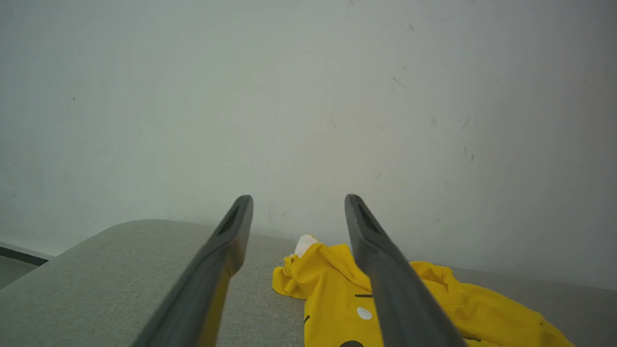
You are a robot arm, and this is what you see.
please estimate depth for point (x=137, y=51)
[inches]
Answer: Approximately 19.9 in.
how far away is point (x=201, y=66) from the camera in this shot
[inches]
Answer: Approximately 19.7 in.
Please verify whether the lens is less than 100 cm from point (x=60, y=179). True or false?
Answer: True.
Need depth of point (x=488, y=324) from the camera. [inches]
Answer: About 9.6 in.
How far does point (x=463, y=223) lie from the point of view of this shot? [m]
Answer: Roughly 0.521 m from the viewpoint.
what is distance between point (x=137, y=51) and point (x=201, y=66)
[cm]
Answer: Roughly 15.3 cm.
